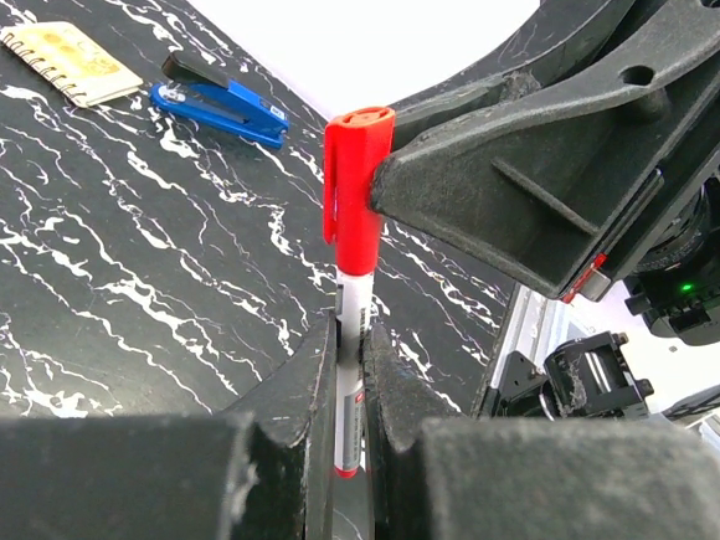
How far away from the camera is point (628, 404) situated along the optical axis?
1.297ft

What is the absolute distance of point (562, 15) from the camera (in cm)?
14.9

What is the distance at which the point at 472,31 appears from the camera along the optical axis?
0.60 meters

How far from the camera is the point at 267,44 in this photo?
712 millimetres

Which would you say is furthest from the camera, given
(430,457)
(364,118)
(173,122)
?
(173,122)

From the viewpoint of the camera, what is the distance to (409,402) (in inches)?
3.43

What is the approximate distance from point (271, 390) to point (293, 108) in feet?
2.02

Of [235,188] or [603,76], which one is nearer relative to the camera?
[603,76]

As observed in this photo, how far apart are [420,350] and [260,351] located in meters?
0.18

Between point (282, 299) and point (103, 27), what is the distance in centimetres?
38.8

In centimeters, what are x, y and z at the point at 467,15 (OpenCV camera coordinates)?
(13.1, -31.1, 59.4)

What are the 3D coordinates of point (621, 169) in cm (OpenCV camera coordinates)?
(7.8, -3.0, 14.5)

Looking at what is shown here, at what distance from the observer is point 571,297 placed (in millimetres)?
160

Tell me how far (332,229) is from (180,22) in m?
0.65

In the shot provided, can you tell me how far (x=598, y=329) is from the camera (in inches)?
29.05

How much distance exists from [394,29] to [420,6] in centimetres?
4.3

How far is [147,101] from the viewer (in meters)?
0.52

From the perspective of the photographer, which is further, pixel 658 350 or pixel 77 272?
pixel 658 350

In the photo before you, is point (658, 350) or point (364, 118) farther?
point (658, 350)

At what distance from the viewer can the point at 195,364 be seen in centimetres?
37.7

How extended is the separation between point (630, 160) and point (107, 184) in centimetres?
42.1

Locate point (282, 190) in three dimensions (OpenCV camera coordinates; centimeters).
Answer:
(-8.7, -8.9, 54.7)

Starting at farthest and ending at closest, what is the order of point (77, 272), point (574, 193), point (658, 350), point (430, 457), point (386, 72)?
point (386, 72) > point (658, 350) > point (77, 272) > point (574, 193) > point (430, 457)
